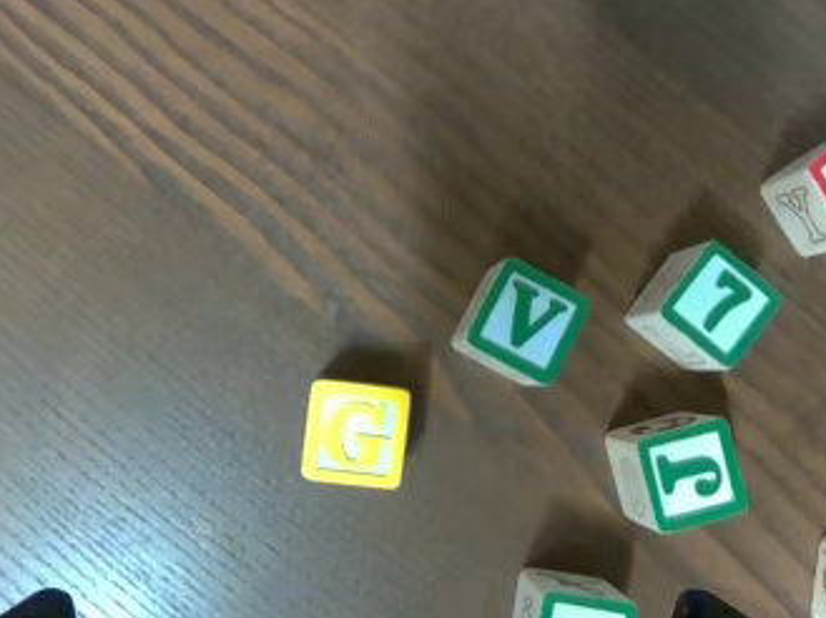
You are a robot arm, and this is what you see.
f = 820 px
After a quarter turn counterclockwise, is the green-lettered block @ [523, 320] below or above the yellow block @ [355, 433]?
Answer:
above
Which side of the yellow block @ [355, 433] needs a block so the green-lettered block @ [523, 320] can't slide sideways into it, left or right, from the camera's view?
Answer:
right
